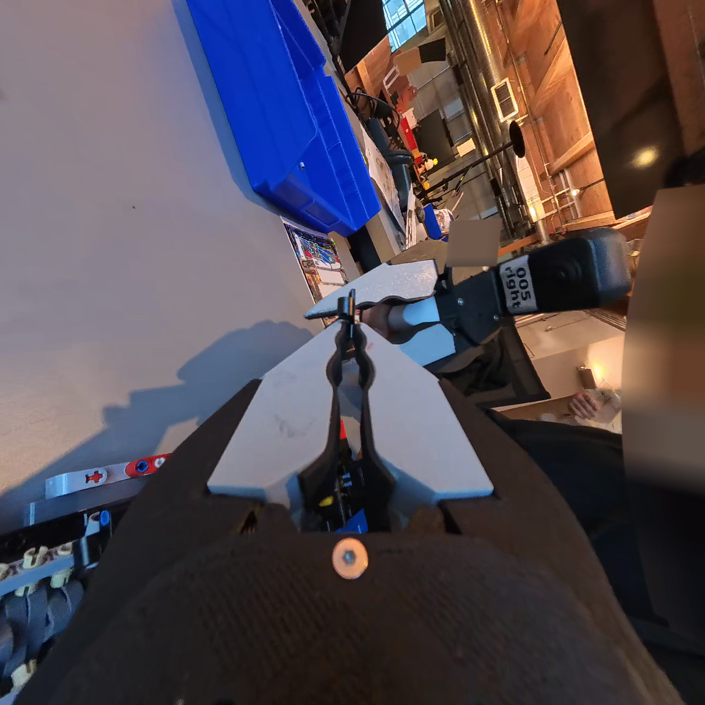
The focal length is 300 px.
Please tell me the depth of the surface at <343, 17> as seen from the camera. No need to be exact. Roughly 0.63 metres
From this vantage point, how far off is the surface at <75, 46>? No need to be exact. Roughly 0.20 metres
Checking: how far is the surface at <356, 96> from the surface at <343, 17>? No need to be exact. Roughly 0.16 metres
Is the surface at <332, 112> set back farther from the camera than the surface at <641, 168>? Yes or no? No
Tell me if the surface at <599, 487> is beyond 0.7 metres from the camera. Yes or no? No
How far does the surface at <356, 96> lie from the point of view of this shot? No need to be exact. Roughly 0.79 metres
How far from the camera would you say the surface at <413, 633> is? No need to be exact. Roughly 0.04 metres
